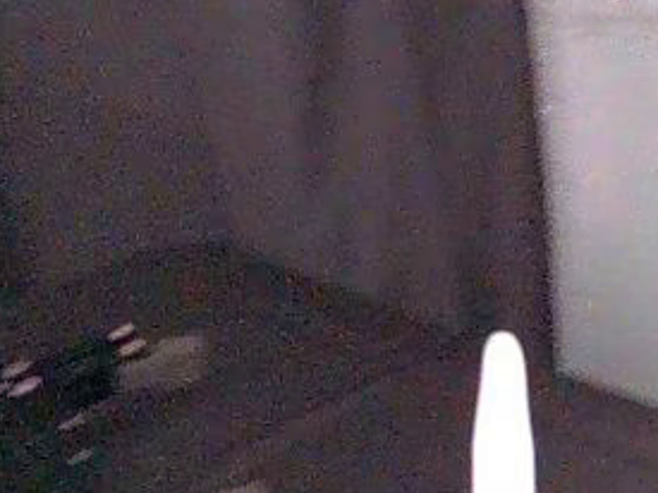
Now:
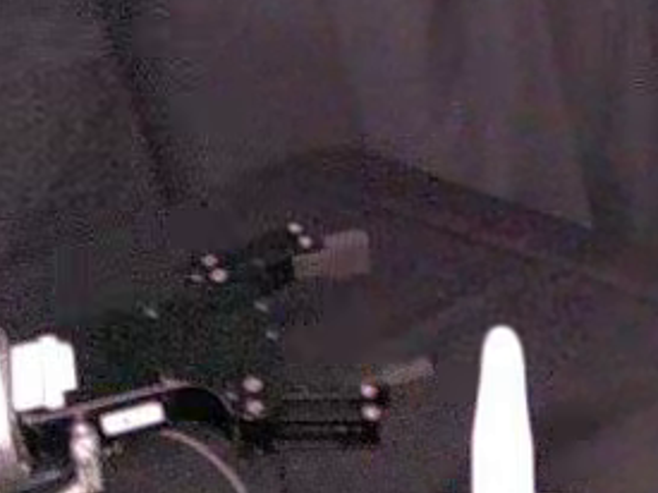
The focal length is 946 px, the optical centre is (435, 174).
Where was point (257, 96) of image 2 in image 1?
[108, 186]
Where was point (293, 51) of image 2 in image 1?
[150, 139]
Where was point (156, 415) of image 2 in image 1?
out of view
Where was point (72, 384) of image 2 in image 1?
out of view
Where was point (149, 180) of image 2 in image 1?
out of view
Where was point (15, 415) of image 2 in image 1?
out of view
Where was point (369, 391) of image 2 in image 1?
out of view
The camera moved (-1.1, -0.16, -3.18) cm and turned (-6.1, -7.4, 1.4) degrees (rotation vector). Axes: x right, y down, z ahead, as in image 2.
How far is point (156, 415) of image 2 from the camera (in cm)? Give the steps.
In image 1: out of view, so can't triangulate
Estimated depth ≈ 35.3 cm
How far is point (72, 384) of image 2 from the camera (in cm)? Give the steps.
In image 1: out of view, so can't triangulate
Estimated depth ≈ 34.5 cm
